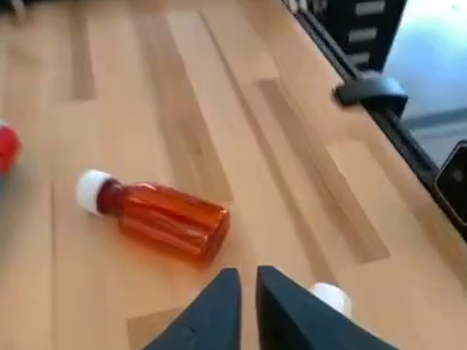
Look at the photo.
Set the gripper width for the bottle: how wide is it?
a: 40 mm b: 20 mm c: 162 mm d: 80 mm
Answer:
a: 40 mm
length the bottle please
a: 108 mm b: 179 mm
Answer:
a: 108 mm
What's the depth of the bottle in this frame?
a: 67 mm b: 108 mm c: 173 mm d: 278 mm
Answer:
d: 278 mm
